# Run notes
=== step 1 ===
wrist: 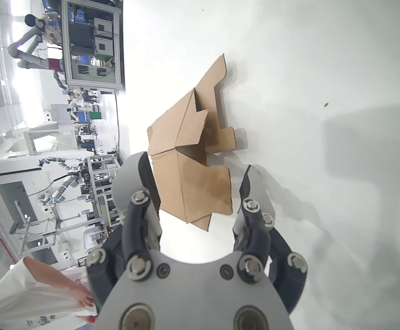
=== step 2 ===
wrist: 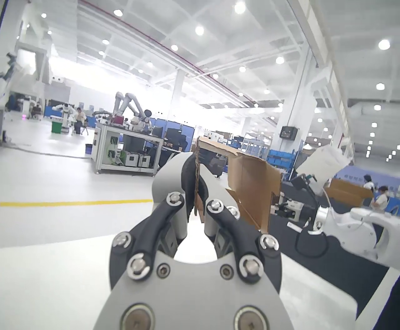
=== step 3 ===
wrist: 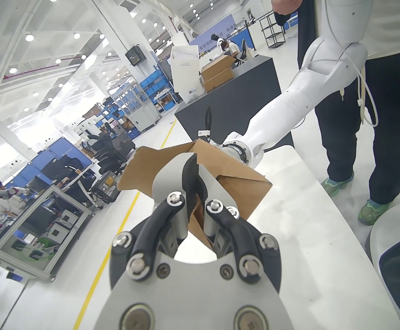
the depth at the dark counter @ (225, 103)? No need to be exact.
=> Approximately 105 cm
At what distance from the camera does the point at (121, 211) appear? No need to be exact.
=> Approximately 235 cm
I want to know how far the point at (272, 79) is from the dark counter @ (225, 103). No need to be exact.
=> Approximately 32 cm
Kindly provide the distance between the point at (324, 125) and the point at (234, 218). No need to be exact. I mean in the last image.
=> Approximately 95 cm
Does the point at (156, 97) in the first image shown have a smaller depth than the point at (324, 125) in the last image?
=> Yes
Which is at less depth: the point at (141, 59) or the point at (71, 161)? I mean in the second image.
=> The point at (71, 161)
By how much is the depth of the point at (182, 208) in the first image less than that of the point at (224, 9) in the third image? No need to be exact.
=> 564 cm
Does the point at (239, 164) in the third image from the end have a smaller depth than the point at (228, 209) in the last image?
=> No
